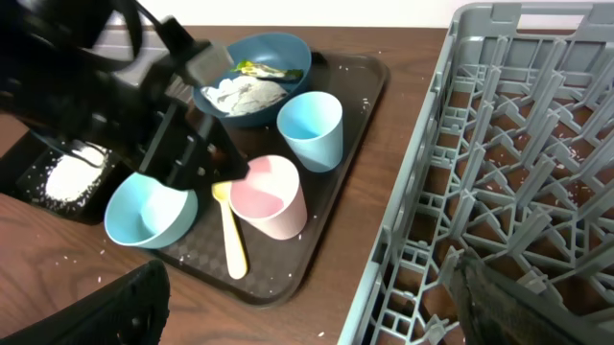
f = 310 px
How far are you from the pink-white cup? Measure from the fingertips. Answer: About 274 mm from the pink-white cup.
